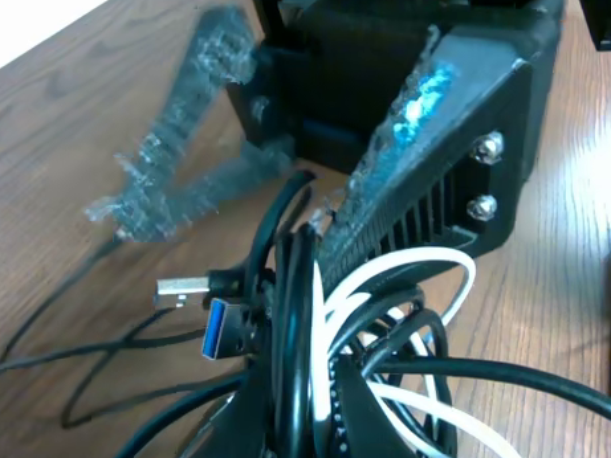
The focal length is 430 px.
How big is the depth gap between point <9, 176> and point <48, 368>?
~10.4 centimeters
